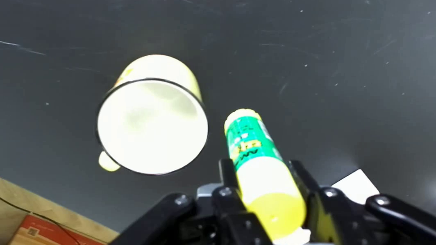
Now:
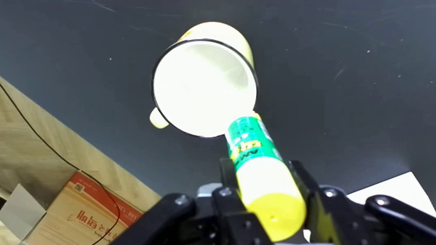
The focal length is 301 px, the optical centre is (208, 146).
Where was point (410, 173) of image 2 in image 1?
[360, 170]
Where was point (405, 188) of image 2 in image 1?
[357, 185]
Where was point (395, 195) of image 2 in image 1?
[351, 193]
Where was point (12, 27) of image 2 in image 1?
out of view
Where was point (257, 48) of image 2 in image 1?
[200, 75]
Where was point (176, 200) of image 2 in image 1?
on the gripper
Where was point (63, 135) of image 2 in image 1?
[6, 179]
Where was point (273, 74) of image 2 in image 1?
[220, 97]
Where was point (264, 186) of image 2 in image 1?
moved
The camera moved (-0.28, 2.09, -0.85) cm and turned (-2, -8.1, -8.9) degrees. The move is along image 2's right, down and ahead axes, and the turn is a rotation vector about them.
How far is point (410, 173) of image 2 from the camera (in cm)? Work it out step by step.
Same point in image 1: (360, 170)
Lens distortion: small
Corrected for the turn = (360, 170) rotated by (2, 8.1, 8.9) degrees = (412, 190)
Parallax in y = 190 - 173 = 17 px
Pixels from centre = 190 - 146 = 44 px
Depth = (focal length · move down - pixels from centre · move ahead) / parallax = (301 · 2.09 - 44 · (-0.85)) / 17 = (629.09 - (-37.4)) / 17 = 666.49 / 17 = 39.2 cm
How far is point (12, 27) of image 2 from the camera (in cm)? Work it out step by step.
Same point in image 1: out of view, so can't triangulate
Depth ≈ 34.7 cm
